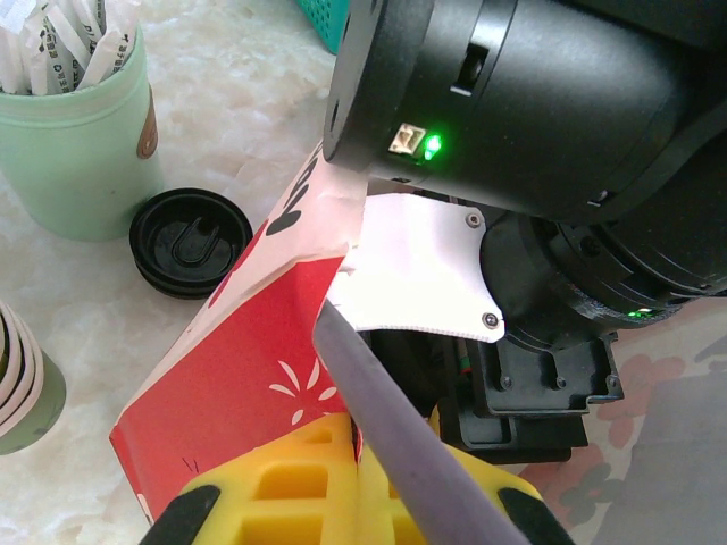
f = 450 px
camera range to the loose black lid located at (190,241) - 35.7 cm
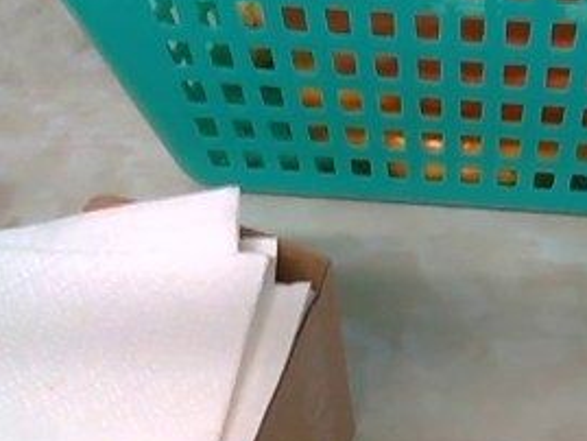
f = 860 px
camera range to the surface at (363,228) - 26.5 cm
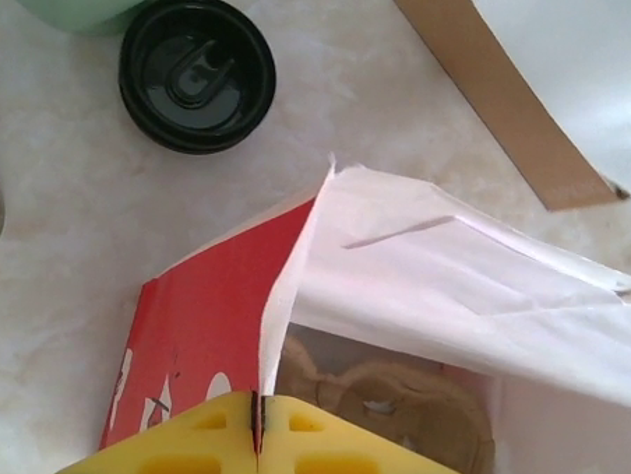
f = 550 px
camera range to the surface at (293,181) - 35.5 cm
